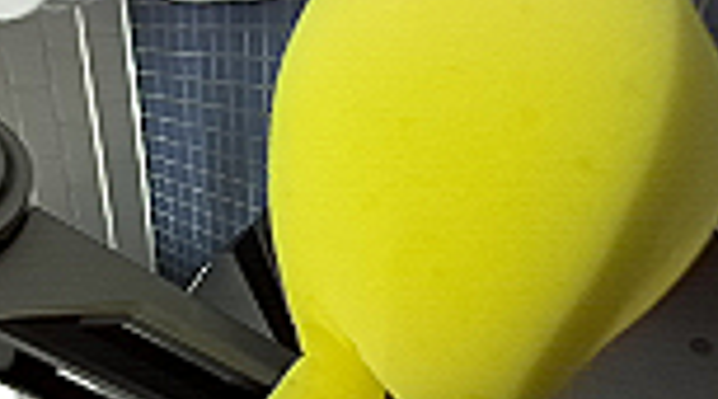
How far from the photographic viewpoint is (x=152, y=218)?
42.03 inches

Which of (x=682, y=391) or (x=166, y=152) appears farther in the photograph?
(x=166, y=152)

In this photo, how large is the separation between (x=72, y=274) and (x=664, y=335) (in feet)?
1.20

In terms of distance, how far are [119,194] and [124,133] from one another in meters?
0.14

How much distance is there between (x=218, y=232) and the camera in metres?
0.94

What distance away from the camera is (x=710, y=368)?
9.06 inches

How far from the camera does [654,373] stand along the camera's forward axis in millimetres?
242

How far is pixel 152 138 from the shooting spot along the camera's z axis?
0.99m

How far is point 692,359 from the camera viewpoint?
233 mm

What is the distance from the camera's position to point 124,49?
3.068 feet

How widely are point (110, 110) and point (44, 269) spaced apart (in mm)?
795

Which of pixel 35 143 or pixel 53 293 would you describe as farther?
pixel 35 143

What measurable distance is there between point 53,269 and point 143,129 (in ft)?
2.77

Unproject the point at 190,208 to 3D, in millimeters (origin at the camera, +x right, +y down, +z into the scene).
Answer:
(-403, 23, 977)

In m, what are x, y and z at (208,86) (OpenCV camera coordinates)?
(-0.305, -0.229, 0.838)

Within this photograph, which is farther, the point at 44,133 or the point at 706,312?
the point at 44,133

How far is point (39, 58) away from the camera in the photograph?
0.84 meters
